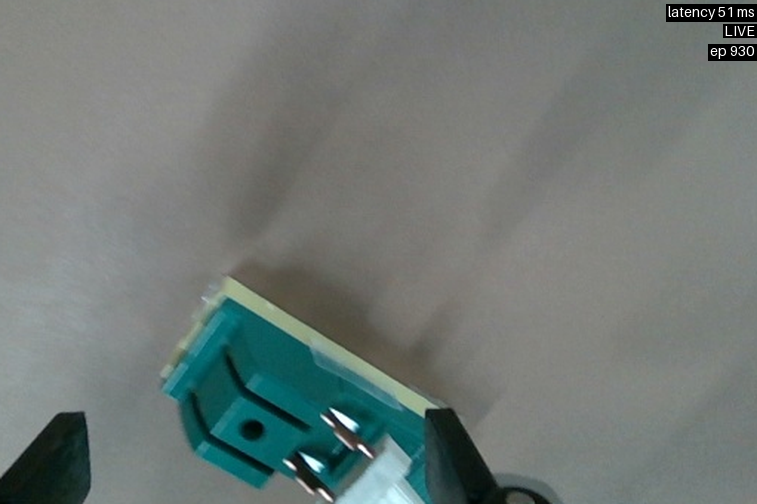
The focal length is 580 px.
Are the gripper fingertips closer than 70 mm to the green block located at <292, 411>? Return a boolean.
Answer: true
